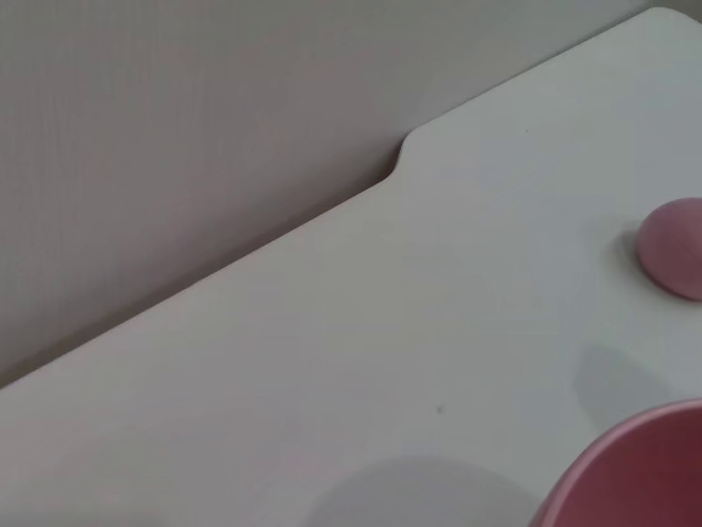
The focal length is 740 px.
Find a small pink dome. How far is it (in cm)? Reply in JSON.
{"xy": [679, 245], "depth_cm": 44.2}
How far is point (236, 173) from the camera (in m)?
0.40
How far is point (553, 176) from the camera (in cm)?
51.5
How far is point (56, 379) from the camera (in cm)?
34.7
